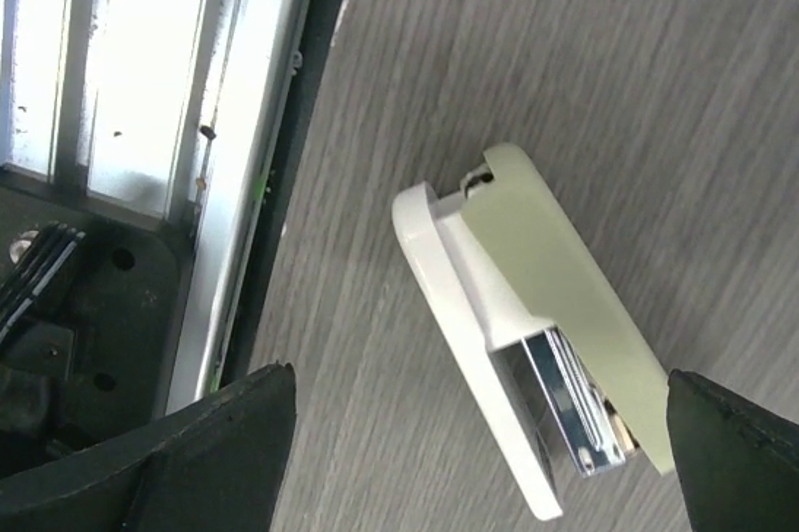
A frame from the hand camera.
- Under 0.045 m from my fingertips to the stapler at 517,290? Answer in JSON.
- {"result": true}
